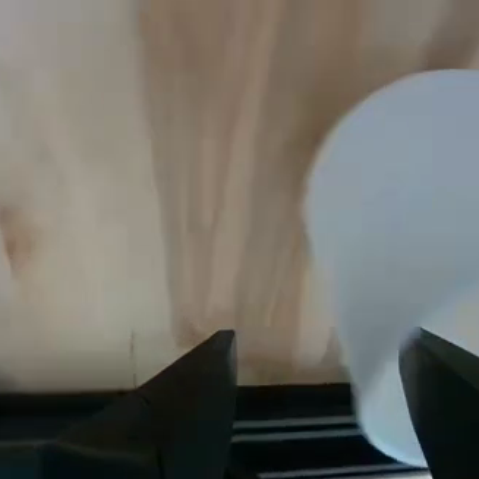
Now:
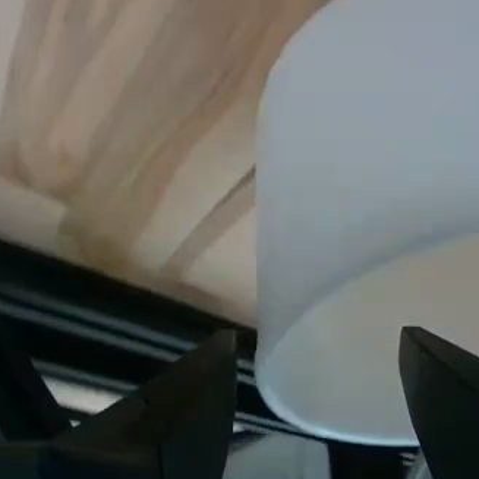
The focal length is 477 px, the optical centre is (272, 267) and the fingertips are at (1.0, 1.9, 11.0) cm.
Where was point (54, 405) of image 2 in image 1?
out of view
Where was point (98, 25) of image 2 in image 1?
[211, 224]
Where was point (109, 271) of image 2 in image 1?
[284, 382]
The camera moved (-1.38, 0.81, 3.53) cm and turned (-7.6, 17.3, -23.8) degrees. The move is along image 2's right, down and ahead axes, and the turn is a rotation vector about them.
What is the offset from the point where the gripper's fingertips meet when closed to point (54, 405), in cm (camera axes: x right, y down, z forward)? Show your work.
Same point in image 1: out of view, so can't triangulate
Depth ≈ 16.3 cm
Right of the camera = (x − centre x) × depth ÷ focal length = (54 − 272) × 16.3 ÷ 477 = -7.4 cm
Down from the camera = (y − centre y) × depth ÷ focal length = (405 − 267) × 16.3 ÷ 477 = 4.7 cm
From the fingertips = (right, down, depth) − fingertips = (-7.4, 4.7, 16.3) − (1.0, 1.9, 11.0) = (-8.4, 2.8, 5.3) cm
Between the fingers? no
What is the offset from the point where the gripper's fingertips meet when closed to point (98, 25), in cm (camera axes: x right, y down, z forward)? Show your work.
Same point in image 1: (211, 224)
Lens distortion: small
With the camera's turn undone = (211, 224) rotated by (7.6, -17.3, 23.8) degrees = (95, 99)
Shift in y = 99 − 25 = 74 px
Pixels from centre = 99 − 267 = -168 px
Depth = (focal length × move down − pixels from centre × move ahead) ÷ shift = (477 × 0.81 − (-168) × 3.53) ÷ 74 = (386.37 − (-593.04)) ÷ 74 = 979.41 ÷ 74 = 13.2 cm
Right of the camera = (x − centre x) × depth ÷ focal length = (98 − 272) × 13.2 ÷ 477 = -4.8 cm
Down from the camera = (y − centre y) × depth ÷ focal length = (25 − 267) × 13.2 ÷ 477 = -6.7 cm
From the fingertips = (right, down, depth) − fingertips = (-4.8, -6.7, 13.2) − (1.0, 1.9, 11.0) = (-5.8, -8.6, 2.2) cm
Between the fingers? no
